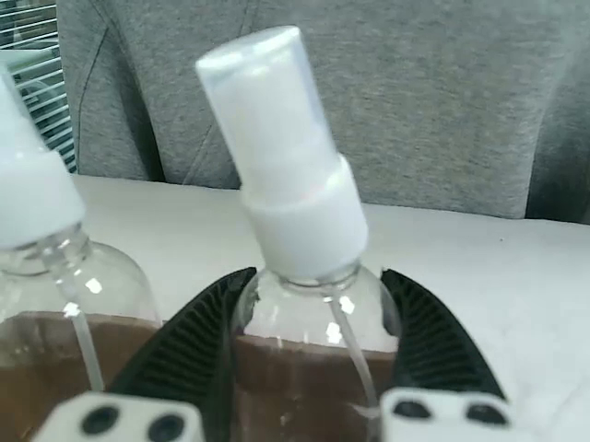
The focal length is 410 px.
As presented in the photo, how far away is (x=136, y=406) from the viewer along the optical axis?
7.3cm

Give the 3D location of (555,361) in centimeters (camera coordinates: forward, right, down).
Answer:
(19.7, 11.9, 6.6)

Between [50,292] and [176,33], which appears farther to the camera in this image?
[176,33]

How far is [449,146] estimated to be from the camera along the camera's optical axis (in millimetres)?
258

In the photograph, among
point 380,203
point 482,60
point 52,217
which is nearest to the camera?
point 52,217

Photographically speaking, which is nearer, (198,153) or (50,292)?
(50,292)

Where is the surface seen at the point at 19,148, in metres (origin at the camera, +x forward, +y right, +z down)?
(0.087, -0.059, -0.015)

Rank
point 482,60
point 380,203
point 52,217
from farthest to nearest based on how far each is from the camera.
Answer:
point 380,203
point 482,60
point 52,217

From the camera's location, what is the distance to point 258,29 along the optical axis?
25.2cm

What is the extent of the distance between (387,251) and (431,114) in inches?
3.46

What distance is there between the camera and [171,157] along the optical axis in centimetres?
35.1

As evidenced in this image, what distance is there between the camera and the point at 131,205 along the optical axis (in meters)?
0.327

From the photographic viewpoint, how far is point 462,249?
26.8 cm

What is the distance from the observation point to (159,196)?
0.338m

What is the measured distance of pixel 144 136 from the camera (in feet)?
1.197

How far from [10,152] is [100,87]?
29.0 centimetres

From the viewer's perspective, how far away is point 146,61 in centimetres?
30.4

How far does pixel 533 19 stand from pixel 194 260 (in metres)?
0.231

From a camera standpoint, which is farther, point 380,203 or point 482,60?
point 380,203

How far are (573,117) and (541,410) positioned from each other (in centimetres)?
16.3

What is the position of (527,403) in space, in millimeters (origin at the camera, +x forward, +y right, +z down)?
(179, 96, 78)

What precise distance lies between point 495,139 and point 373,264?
0.103 metres

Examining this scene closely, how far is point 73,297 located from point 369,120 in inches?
8.00
